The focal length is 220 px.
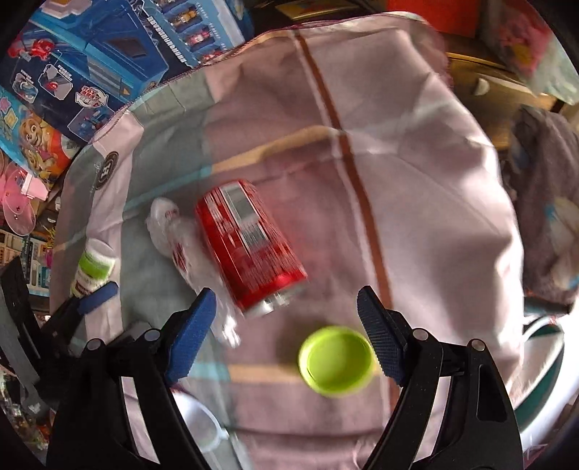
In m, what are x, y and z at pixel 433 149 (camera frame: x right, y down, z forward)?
(0.119, -0.067, 0.142)

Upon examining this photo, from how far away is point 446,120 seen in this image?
136 mm

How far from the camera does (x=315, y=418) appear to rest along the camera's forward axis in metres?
0.138

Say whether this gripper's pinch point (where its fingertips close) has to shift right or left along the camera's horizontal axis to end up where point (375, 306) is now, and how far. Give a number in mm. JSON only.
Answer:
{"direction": "right", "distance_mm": 39}

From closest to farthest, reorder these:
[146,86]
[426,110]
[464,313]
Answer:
[464,313]
[426,110]
[146,86]

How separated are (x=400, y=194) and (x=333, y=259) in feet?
0.238

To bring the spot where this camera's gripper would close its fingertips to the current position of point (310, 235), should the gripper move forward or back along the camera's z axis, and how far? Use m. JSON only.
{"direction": "forward", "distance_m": 0.051}

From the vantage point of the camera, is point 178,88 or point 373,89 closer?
point 373,89

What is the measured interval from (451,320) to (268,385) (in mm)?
159

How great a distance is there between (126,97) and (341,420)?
1.640 ft

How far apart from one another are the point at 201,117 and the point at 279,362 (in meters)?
0.297

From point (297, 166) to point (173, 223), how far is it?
0.121 meters

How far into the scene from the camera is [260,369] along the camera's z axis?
0.533 feet

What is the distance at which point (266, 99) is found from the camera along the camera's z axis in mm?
228

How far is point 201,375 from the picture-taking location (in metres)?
0.173

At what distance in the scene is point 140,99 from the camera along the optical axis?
0.825 ft

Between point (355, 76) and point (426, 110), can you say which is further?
point (355, 76)

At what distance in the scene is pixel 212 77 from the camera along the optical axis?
24.6 cm

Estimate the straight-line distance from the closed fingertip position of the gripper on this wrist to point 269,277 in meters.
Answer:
0.015

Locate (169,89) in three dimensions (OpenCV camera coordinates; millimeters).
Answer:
(-174, -216, 249)

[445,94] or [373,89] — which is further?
[373,89]

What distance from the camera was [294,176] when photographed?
0.196 metres

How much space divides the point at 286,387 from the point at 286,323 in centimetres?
5.8

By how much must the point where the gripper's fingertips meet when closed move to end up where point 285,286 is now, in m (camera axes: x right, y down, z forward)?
(-0.001, -0.005, 0.002)

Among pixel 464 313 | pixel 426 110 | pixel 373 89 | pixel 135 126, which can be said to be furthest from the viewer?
pixel 135 126

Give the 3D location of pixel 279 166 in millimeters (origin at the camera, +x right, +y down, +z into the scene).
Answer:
(-6, -62, 203)

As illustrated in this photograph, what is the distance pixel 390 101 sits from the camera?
6.52 inches
